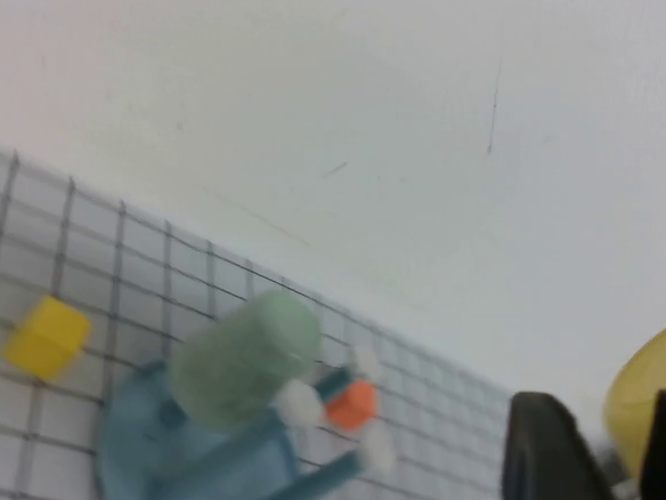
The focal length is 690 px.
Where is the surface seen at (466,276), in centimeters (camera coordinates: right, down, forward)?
(16.2, 3.3, 83.8)

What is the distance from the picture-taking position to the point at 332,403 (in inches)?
28.65

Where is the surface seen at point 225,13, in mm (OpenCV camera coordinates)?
(-85, -187, 557)

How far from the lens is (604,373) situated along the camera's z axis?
1.032 m

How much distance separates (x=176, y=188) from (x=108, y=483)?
294mm

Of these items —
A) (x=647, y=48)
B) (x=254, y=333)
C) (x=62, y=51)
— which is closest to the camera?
(x=254, y=333)

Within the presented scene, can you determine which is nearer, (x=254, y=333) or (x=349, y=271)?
(x=254, y=333)

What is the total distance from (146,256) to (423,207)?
0.957 ft

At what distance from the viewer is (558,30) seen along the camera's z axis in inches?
24.44

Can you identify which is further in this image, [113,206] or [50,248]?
[113,206]

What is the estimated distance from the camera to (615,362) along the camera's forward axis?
1.014 metres

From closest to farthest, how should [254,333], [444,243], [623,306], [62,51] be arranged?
[254,333], [62,51], [444,243], [623,306]

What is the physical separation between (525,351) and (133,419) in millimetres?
610

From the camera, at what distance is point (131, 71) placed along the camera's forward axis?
579 mm

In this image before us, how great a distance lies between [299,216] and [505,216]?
0.761 ft

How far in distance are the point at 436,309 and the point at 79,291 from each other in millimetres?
462

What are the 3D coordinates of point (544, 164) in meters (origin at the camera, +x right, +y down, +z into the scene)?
(0.221, -0.089, 0.727)

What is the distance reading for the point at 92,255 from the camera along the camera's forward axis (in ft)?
1.969

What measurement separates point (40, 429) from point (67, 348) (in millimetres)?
55

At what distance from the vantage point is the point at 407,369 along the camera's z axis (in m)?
0.901

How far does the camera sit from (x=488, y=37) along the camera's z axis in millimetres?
615

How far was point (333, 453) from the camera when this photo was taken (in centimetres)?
69.0

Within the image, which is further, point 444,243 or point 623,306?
point 623,306
